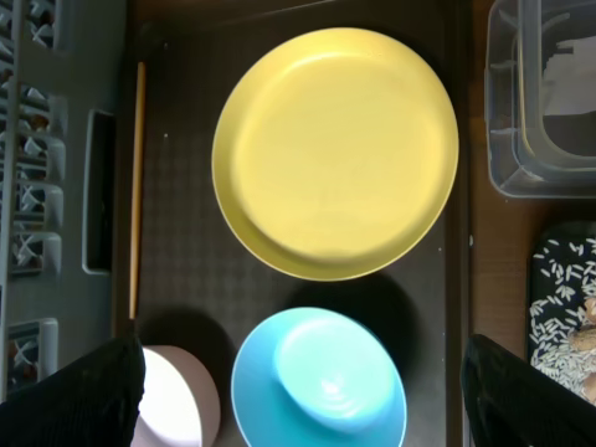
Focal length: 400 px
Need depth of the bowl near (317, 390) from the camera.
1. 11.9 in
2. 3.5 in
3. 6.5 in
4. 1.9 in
1. 11.9 in
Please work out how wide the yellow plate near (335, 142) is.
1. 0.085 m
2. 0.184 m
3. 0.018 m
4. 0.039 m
2. 0.184 m
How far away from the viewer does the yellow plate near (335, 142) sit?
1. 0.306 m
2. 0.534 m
1. 0.306 m
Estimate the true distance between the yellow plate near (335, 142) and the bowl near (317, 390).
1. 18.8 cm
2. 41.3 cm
1. 18.8 cm
